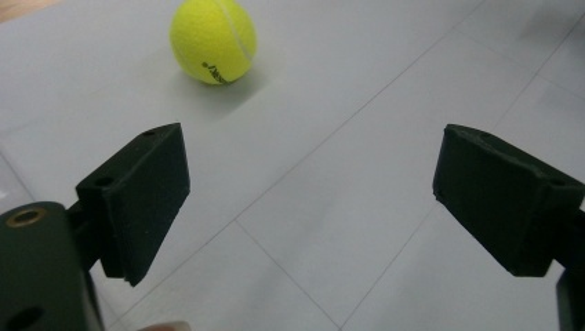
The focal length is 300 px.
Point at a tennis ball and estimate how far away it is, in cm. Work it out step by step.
Pixel: (211, 35)
Opposite edges: (171, 42), (255, 42)
Span in the image = 255 − 171 = 84 px
Real span ≈ 6.1 cm
Distance = focal length × real span / span in the image = 300 × 6.1 / 84 = 21.8 cm
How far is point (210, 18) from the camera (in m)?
0.208
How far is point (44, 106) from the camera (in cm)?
23.5
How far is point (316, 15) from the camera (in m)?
0.314
